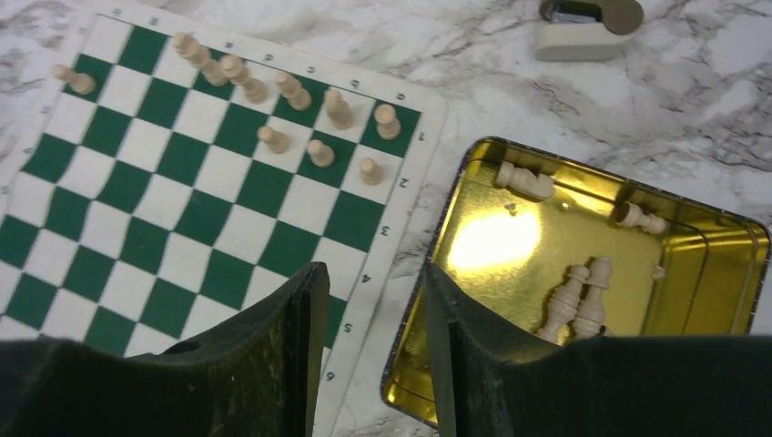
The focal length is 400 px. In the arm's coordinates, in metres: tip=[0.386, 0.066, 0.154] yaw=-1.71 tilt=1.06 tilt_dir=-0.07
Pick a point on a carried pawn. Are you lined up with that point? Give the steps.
Carried pawn: pixel (81, 82)
Spot straight below the gripper: (405, 281)
Error right in the image ≈ -0.261 m
Error up in the image ≈ 0.163 m
Image right, in the arm's axes = (cos(yaw), sin(yaw)) = (cos(-1.71), sin(-1.71)) = (-0.139, -0.990)
Image up, in the arm's axes = (-sin(yaw), cos(yaw)) = (0.990, -0.139)
Move = error right · image right + error up · image up = -0.261 · (-0.139, -0.990) + 0.163 · (0.990, -0.139) = (0.198, 0.236) m
New position = tip + move = (0.386, 0.066) + (0.198, 0.236) = (0.584, 0.302) m
Distance to move = √(0.198² + 0.236²) = 0.308 m
Lined up (within 0.02 m)? 0.308 ≥ 0.02, so no
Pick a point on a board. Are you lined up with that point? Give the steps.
Board: pixel (165, 218)
Spot straight below the gripper: (405, 281)
Error right in the image ≈ -0.187 m
Error up in the image ≈ 0.051 m
Image right, in the arm's axes = (cos(yaw), sin(yaw)) = (cos(-1.71), sin(-1.71)) = (-0.139, -0.990)
Image up, in the arm's axes = (-sin(yaw), cos(yaw)) = (0.990, -0.139)
Move = error right · image right + error up · image up = -0.187 · (-0.139, -0.990) + 0.051 · (0.990, -0.139) = (0.076, 0.178) m
New position = tip + move = (0.386, 0.066) + (0.076, 0.178) = (0.462, 0.244) m
Distance to move = √(0.076² + 0.178²) = 0.194 m
Lined up (within 0.02 m)? 0.194 ≥ 0.02, so no
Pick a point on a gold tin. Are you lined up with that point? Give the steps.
Gold tin: pixel (687, 277)
Spot straight below the gripper: (405, 281)
Error right in the image ≈ 0.186 m
Error up in the image ≈ 0.001 m
Image right, in the arm's axes = (cos(yaw), sin(yaw)) = (cos(-1.71), sin(-1.71)) = (-0.139, -0.990)
Image up, in the arm's axes = (-sin(yaw), cos(yaw)) = (0.990, -0.139)
Move = error right · image right + error up · image up = 0.186 · (-0.139, -0.990) + 0.001 · (0.990, -0.139) = (-0.025, -0.184) m
New position = tip + move = (0.386, 0.066) + (-0.025, -0.184) = (0.361, -0.118) m
Distance to move = √((-0.025)² + (-0.184)²) = 0.186 m
Lined up (within 0.02 m)? 0.186 ≥ 0.02, so no
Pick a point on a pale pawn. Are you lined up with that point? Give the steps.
Pale pawn: pixel (271, 137)
Spot straight below the gripper: (405, 281)
Error right in the image ≈ -0.091 m
Error up in the image ≈ 0.101 m
Image right, in the arm's axes = (cos(yaw), sin(yaw)) = (cos(-1.71), sin(-1.71)) = (-0.139, -0.990)
Image up, in the arm's axes = (-sin(yaw), cos(yaw)) = (0.990, -0.139)
Move = error right · image right + error up · image up = -0.091 · (-0.139, -0.990) + 0.101 · (0.990, -0.139) = (0.113, 0.076) m
New position = tip + move = (0.386, 0.066) + (0.113, 0.076) = (0.499, 0.142) m
Distance to move = √(0.113² + 0.076²) = 0.136 m
Lined up (within 0.02 m)? 0.136 ≥ 0.02, so no
